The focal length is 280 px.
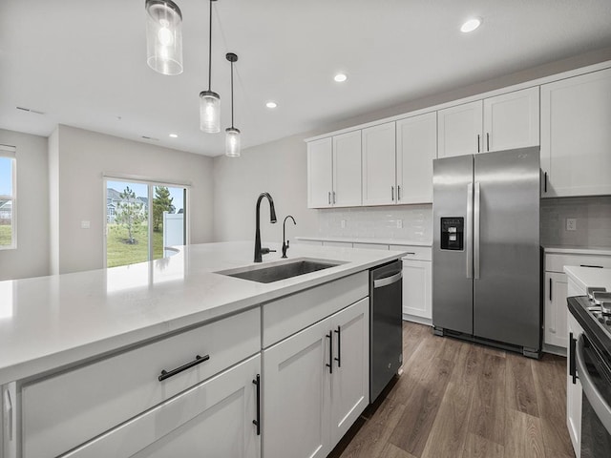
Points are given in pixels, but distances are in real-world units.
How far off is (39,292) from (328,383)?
3.93 ft

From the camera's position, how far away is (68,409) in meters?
0.55

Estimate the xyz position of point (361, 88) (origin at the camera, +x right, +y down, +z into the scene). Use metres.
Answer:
(0.64, -1.62, 3.17)

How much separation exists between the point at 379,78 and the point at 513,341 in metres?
2.85

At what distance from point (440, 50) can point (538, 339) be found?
264 cm

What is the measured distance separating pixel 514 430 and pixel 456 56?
2.92 m

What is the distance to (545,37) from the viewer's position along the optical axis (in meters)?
2.31

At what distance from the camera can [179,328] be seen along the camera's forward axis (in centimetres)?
72

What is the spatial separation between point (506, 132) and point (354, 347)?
2633 millimetres

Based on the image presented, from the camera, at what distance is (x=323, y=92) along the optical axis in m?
3.28

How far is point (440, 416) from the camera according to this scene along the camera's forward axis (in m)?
1.68

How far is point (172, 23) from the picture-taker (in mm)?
1247

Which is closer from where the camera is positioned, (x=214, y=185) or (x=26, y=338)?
(x=26, y=338)

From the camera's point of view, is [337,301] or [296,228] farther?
[296,228]

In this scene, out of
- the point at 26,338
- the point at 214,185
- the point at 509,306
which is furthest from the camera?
the point at 214,185

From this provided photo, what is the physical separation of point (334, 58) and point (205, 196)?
4.69m

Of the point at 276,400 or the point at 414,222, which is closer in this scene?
the point at 276,400

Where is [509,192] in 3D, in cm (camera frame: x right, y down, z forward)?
(180, -32, 243)

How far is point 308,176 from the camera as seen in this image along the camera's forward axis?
4.34 metres

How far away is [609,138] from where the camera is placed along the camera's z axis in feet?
7.54

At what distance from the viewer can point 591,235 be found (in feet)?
8.37

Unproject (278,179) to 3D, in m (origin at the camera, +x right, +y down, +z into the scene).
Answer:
(-0.52, -0.94, 5.24)

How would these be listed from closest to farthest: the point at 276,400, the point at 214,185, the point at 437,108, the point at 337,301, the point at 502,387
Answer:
the point at 276,400 < the point at 337,301 < the point at 502,387 < the point at 437,108 < the point at 214,185
